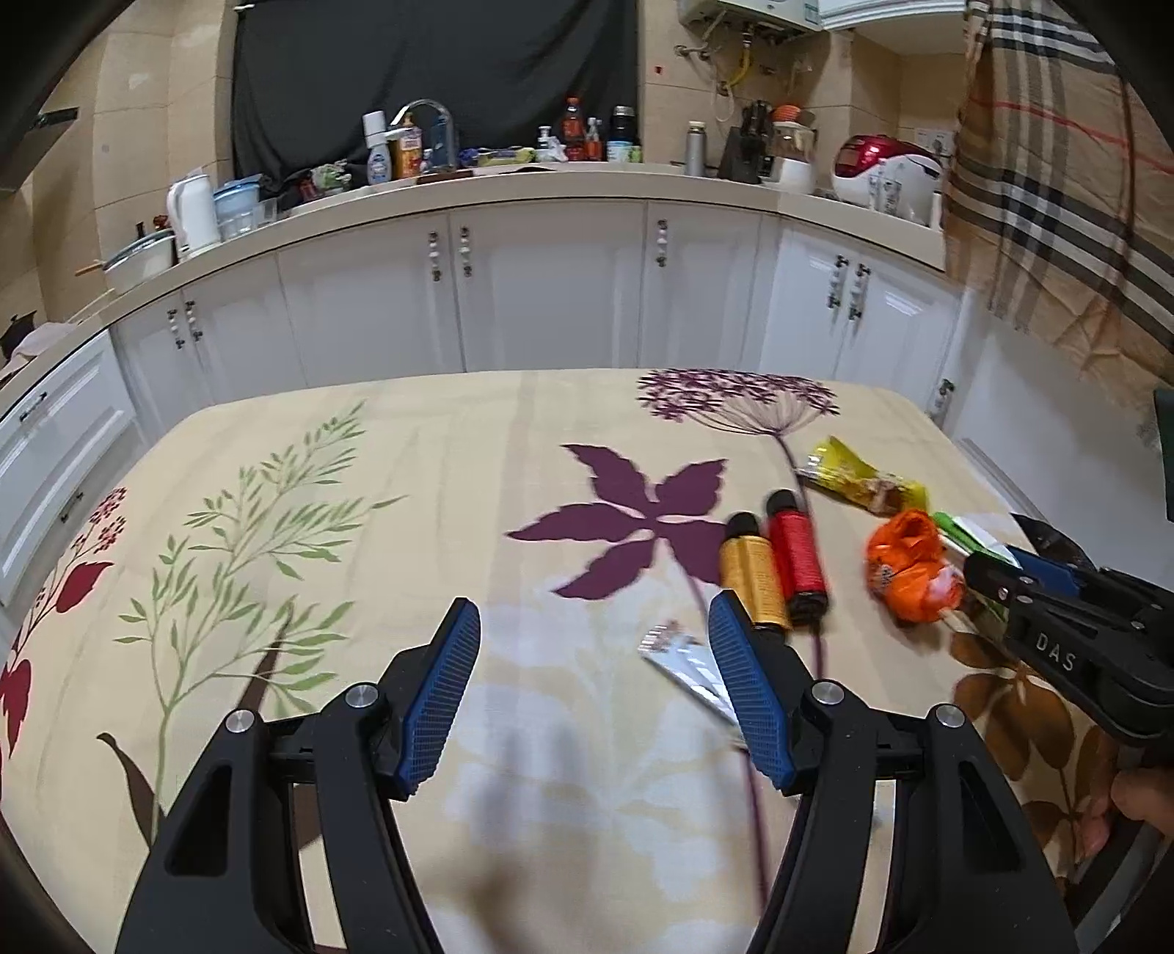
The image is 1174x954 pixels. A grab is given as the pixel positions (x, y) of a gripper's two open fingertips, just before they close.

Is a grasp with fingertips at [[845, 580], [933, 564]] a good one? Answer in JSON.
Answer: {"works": true}

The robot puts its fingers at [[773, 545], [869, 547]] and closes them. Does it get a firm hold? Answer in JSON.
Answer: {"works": false, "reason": "finger_hits_object"}

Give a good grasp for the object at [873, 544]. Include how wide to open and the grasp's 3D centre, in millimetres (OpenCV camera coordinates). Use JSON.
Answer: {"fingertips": [[851, 534], [955, 635]], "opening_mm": 77, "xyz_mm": [149, 44, 176]}

